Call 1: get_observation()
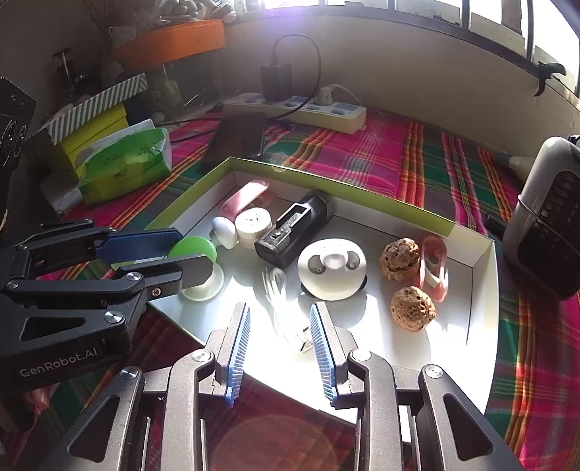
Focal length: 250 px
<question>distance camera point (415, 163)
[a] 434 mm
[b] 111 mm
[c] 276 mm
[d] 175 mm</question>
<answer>c</answer>
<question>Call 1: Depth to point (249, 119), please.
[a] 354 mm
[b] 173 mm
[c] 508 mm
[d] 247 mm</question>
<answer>a</answer>
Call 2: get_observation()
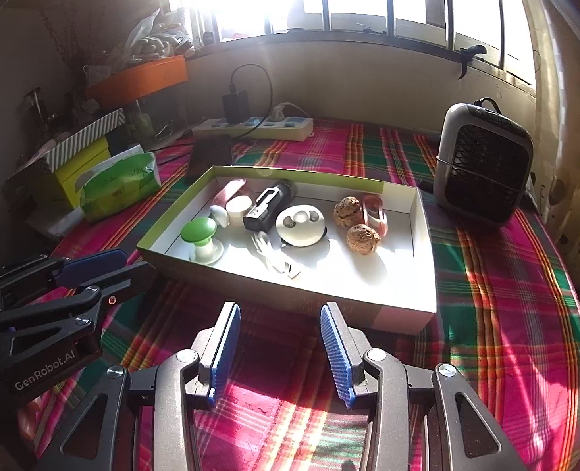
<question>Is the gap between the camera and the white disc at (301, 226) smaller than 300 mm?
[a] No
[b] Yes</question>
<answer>b</answer>
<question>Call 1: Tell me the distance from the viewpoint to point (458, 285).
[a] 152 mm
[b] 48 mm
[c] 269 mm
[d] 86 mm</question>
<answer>a</answer>
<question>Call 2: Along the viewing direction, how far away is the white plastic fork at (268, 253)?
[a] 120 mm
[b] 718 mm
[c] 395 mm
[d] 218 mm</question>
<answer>d</answer>
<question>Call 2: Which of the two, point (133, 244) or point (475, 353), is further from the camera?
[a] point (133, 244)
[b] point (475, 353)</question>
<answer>a</answer>
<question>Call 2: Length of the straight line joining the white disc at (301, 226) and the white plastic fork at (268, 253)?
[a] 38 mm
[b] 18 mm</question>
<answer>a</answer>
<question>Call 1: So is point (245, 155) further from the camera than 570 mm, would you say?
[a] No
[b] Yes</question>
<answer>a</answer>
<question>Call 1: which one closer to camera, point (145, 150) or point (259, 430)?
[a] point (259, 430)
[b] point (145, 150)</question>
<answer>a</answer>
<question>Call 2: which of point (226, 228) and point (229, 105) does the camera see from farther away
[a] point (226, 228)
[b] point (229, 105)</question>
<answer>b</answer>
